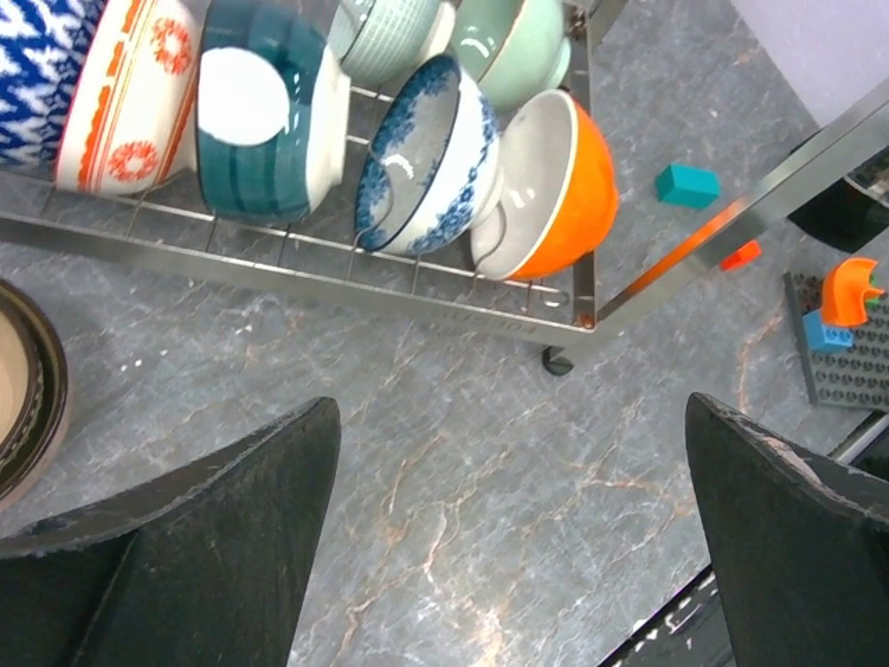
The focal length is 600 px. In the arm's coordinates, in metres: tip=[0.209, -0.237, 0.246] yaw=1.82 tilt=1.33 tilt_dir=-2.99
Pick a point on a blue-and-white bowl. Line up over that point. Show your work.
Blue-and-white bowl: pixel (428, 191)
Where the gripper would land: (365, 523)
Gap right in the picture ≈ -0.003 m
Gap up in the picture ≈ 0.142 m
Picture right, in the arm's axes = (cos(yaw), sin(yaw)) = (cos(1.82), sin(1.82)) = (-0.247, 0.969)
Picture up, in the arm's axes = (-sin(yaw), cos(yaw)) = (-0.969, -0.247)
Move = gap right × picture right + gap up × picture up = -0.003 × (-0.247, 0.969) + 0.142 × (-0.969, -0.247) = (-0.137, -0.038) m
Goal = tip + move = (0.209, -0.237) + (-0.137, -0.038) = (0.072, -0.275) m
Length of the move = √((-0.137)² + (-0.038)²) = 0.142 m
Already lined up (within 0.02 m)? 0.142 ≥ 0.02, so no
